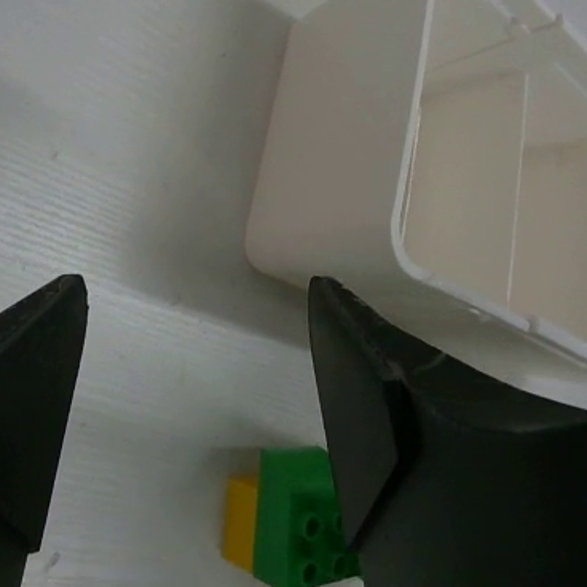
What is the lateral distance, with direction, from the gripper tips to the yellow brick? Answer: Right 0.011 m
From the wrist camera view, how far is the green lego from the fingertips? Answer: 0.135 m
